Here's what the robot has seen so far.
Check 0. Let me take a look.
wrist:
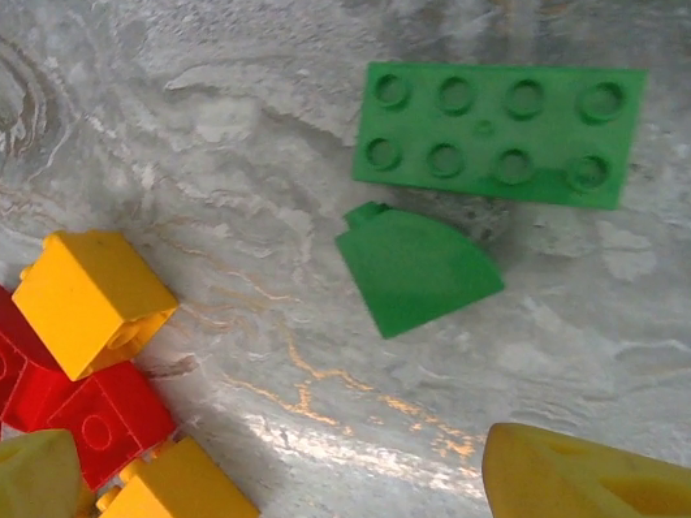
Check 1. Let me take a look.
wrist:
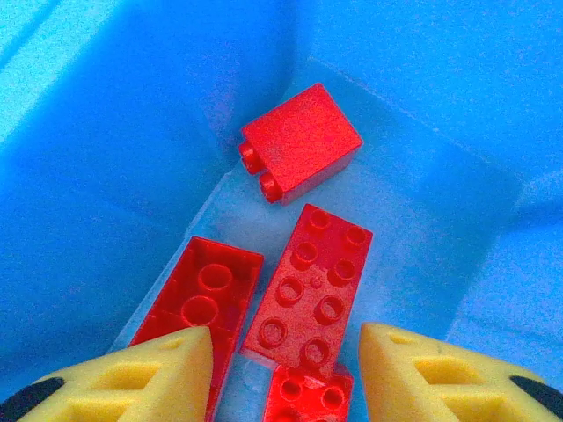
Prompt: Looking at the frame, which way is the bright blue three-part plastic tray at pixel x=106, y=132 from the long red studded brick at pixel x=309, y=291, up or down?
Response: up

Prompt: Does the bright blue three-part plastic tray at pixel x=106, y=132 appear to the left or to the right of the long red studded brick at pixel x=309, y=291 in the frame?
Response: left

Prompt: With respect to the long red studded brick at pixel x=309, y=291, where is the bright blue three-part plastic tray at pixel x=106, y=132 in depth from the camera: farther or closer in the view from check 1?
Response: closer

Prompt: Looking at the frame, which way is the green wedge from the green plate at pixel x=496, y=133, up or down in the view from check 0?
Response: down

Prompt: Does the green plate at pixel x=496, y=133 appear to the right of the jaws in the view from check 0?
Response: yes

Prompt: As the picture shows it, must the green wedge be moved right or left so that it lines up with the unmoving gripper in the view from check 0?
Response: left

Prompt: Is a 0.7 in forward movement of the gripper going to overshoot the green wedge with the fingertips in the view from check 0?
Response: no

